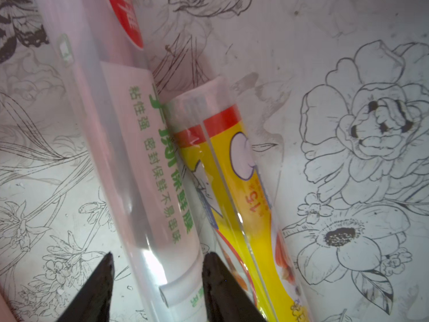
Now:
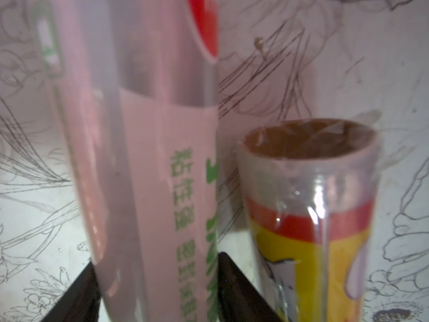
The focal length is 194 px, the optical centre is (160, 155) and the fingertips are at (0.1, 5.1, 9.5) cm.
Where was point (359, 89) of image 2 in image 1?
[237, 62]
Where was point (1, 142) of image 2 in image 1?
[23, 138]
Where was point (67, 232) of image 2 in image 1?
[70, 199]
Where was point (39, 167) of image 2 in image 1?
[48, 151]
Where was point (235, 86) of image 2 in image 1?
[161, 75]
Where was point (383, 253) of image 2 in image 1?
[306, 177]
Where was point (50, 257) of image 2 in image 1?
[60, 223]
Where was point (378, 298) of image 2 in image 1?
[320, 220]
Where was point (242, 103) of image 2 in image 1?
[168, 84]
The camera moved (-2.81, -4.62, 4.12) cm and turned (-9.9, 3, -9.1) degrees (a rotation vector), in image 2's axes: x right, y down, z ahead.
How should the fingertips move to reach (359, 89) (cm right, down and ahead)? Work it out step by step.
Match in image 1: (237, 62)
Lens distortion: small
Without the rotation = (237, 62) rotated by (9.9, -3, 9.1) degrees = (250, 34)
Shift in x = 250 − 359 = -109 px
Pixels from centre = 250 − 160 = 90 px
Depth = (focal length × move right − pixels from centre × move ahead) / shift = (194 × (-2.81) − 90 × 4.12) / (-109) = (-545.14 − 370.8) / (-109) = -915.94 / (-109) = 8.4 cm
Right of the camera ≈ 8.7 cm
Down from the camera ≈ -2.7 cm
From the fingertips = (right, down, depth) − fingertips = (8.7, -2.7, 8.4) − (0.1, 5.1, 9.5) = (8.6, -7.8, -1.1) cm
Would the fingertips close on that exact spot? no
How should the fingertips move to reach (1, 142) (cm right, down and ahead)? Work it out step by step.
Match in image 1: (23, 138)
Lens distortion: small
Without the rotation = (23, 138) rotated by (9.9, -3, 9.1) degrees = (9, 78)
Shift in y = 78 − 142 = -64 px
Pixels from centre = 78 − 155 = -77 px
Depth = (focal length × move down − pixels from centre × move ahead) / shift = (194 × (-4.62) − (-77) × 4.12) / (-64) = (-896.28 − (-317.24)) / (-64) = -579.04 / (-64) = 9.0 cm
Right of the camera = (x − centre x) × depth / focal length = (1 − 160) × 9.0 / 194 = -7.4 cm
Down from the camera = (y − centre y) × depth / focal length = (142 − 155) × 9.0 / 194 = -0.6 cm
From the fingertips = (right, down, depth) − fingertips = (-7.4, -0.6, 9.0) − (0.1, 5.1, 9.5) = (-7.5, -5.7, -0.5) cm
Would the fingertips close on that exact spot? no
